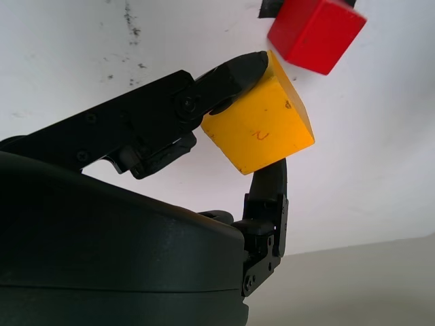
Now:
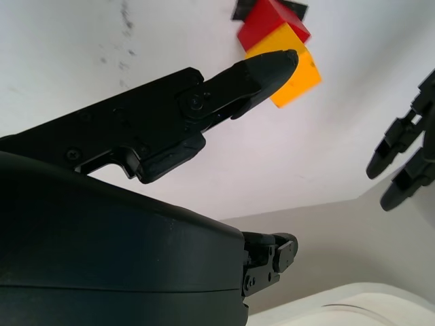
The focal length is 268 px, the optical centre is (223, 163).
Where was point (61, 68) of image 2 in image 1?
[64, 87]
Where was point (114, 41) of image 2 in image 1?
[120, 52]
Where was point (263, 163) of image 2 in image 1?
[307, 194]
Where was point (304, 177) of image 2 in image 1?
[358, 210]
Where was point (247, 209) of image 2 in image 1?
[289, 246]
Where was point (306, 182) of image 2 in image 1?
[360, 216]
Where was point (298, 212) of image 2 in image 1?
[351, 251]
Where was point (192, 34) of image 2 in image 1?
[210, 39]
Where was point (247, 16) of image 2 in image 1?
[278, 10]
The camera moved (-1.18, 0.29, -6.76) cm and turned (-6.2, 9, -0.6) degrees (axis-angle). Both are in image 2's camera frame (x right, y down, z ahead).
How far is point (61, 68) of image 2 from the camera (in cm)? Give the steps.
In image 1: (64, 87)
Lens distortion: small
Without the rotation = (64, 87) rotated by (6.2, -9, 0.6) degrees = (-7, 41)
Shift in x = -7 − 61 = -68 px
Pixels from centre = -7 − 223 = -230 px
Depth = (focal length × move right − pixels from centre × move ahead) ÷ shift = (268 × (-1.18) − (-230) × (-6.76)) ÷ (-68) = (-316.24 − 1554.8) ÷ (-68) = -1871.04 ÷ (-68) = 27.5 cm
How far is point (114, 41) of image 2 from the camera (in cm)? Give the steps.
In image 1: (120, 52)
Lens distortion: small
Without the rotation = (120, 52) rotated by (6.2, -9, 0.6) degrees = (62, 4)
Shift in x = 62 − 114 = -52 px
Pixels from centre = 62 − 223 = -161 px
Depth = (focal length × move right − pixels from centre × move ahead) ÷ shift = (268 × (-1.18) − (-161) × (-6.76)) ÷ (-52) = (-316.24 − 1088.36) ÷ (-52) = -1404.6 ÷ (-52) = 27.0 cm
